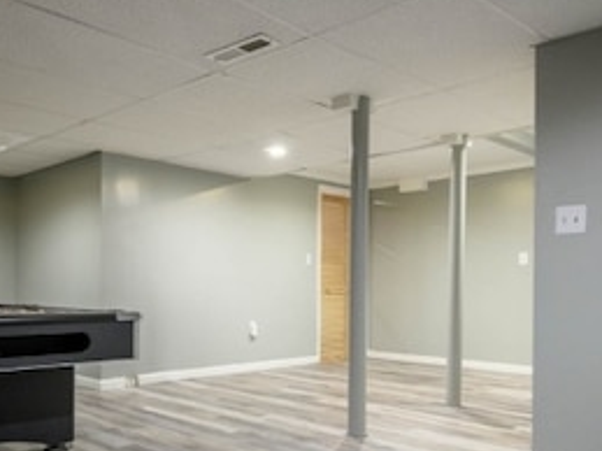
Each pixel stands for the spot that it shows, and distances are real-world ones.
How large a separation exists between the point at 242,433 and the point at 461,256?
7.93 ft

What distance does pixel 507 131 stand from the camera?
196 inches

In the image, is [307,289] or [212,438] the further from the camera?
[307,289]

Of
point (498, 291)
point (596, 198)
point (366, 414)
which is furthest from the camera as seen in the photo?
point (498, 291)

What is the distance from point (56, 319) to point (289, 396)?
2755mm

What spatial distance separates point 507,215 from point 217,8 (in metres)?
5.09

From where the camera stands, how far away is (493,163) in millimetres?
6582

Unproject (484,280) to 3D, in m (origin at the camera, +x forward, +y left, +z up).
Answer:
(6.98, -1.86, -0.66)

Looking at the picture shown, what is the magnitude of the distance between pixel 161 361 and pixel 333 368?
87.3 inches

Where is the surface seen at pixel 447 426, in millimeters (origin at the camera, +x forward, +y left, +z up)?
(4022, -899, -1355)

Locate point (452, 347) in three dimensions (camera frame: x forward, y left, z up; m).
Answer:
(4.82, -1.08, -0.99)

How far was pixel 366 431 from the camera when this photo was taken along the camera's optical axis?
3.67m

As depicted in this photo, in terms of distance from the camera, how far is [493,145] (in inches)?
224

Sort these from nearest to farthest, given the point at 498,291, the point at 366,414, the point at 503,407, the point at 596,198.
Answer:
1. the point at 596,198
2. the point at 366,414
3. the point at 503,407
4. the point at 498,291

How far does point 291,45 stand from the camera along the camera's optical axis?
3.02m

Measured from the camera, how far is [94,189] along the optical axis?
195 inches

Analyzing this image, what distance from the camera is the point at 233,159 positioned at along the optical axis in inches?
216

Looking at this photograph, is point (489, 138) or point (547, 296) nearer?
point (547, 296)

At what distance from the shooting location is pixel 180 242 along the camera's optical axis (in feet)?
18.2

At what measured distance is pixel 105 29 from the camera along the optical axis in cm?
263

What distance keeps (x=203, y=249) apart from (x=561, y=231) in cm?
349

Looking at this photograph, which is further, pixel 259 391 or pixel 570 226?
pixel 259 391

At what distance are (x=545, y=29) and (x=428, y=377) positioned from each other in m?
3.91
